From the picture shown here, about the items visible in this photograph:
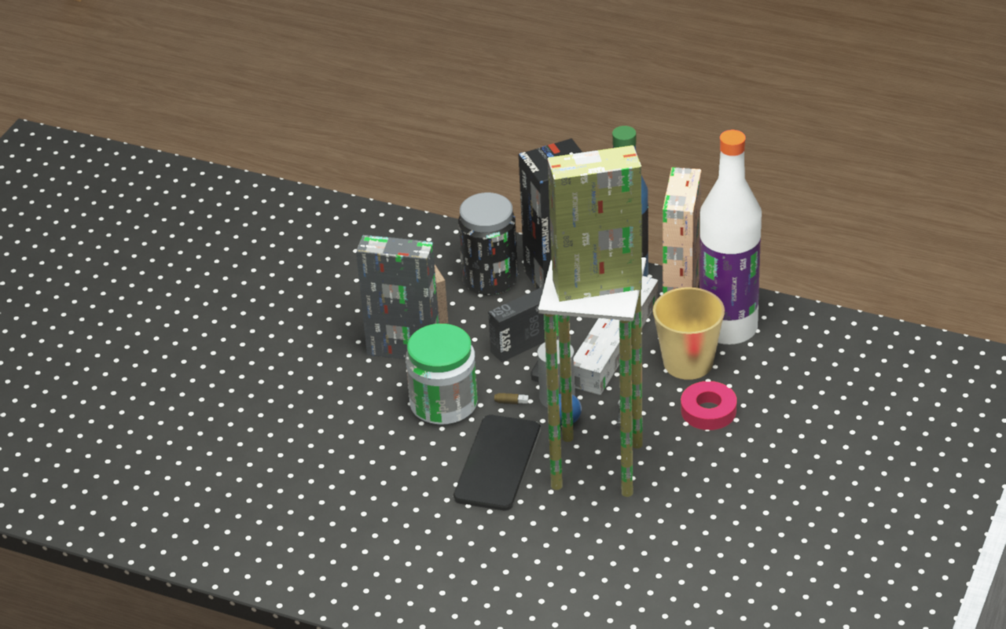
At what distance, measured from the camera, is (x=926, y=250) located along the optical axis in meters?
4.410

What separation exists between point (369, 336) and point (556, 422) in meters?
0.355

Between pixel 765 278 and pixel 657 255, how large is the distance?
0.206 m

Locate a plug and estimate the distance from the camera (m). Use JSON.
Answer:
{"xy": [511, 399], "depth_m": 3.019}

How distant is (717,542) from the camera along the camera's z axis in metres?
2.829

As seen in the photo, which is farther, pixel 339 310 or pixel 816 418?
pixel 339 310

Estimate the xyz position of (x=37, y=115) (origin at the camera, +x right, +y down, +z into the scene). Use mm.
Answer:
(-938, -400, 4853)

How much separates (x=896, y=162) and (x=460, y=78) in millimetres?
902

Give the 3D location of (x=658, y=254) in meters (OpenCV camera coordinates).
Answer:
(0.286, -0.111, 4.435)

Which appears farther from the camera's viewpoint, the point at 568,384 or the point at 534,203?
the point at 534,203

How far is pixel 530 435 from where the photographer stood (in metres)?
2.970

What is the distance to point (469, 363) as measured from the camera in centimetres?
296.3

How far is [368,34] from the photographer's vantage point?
5.025m

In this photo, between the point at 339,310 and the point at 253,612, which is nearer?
the point at 253,612

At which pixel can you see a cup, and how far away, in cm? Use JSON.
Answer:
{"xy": [688, 330], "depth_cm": 307.7}

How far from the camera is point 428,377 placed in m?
2.948

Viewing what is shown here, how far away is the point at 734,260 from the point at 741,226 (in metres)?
0.053

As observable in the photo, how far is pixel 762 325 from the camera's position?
10.233 ft

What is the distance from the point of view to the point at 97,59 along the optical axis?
4997 mm
